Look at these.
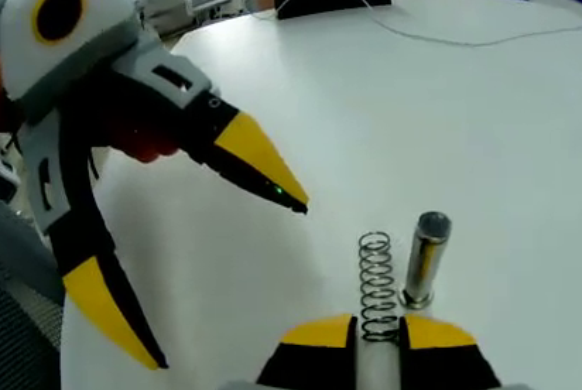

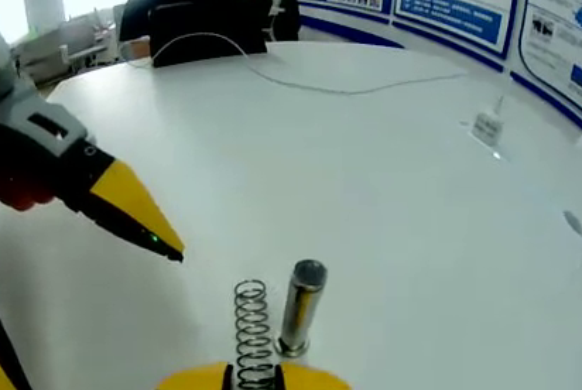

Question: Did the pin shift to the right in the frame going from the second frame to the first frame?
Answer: yes

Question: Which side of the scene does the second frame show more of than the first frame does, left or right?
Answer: right

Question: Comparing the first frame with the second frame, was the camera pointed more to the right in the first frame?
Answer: no

